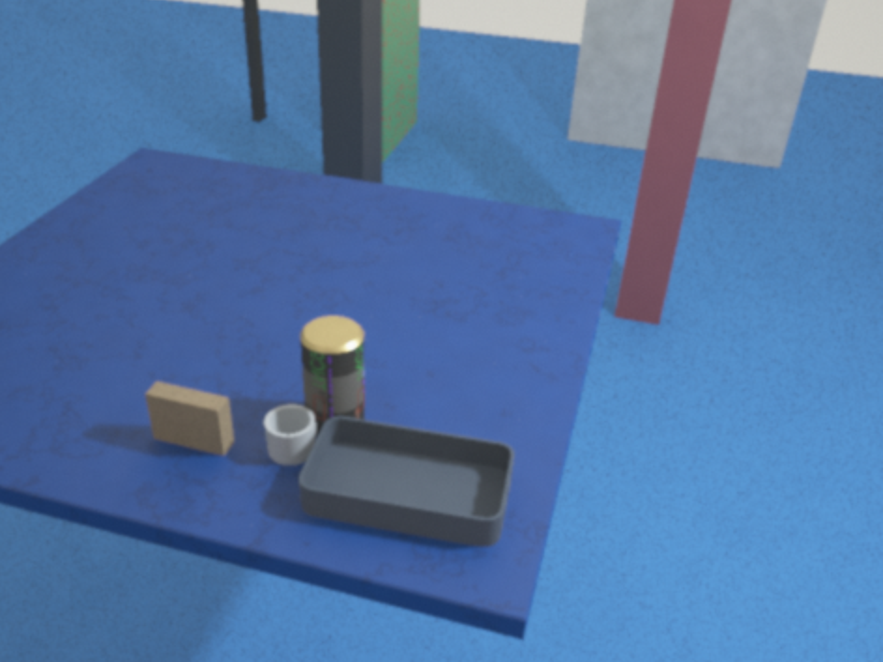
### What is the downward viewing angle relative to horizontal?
Approx. 34°.

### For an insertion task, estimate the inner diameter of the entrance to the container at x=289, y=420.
Approx. 1.7 inches.

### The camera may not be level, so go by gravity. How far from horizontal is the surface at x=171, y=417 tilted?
Approx. 90°.

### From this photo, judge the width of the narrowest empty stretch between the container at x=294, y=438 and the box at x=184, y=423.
Approx. 1.5 inches.

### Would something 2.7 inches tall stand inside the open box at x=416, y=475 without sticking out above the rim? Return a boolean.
False

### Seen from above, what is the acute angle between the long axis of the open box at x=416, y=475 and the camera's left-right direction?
Approx. 11°.

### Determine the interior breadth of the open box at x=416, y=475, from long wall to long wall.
Approx. 4.2 inches.

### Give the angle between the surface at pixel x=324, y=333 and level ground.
Approx. 0°.

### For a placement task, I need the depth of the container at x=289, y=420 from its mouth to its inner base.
Approx. 1.4 inches.

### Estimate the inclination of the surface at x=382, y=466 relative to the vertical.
Approx. 90°.

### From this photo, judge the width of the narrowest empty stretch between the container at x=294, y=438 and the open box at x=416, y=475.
Approx. 0.4 inches.

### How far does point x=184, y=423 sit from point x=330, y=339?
Approx. 7.1 inches.

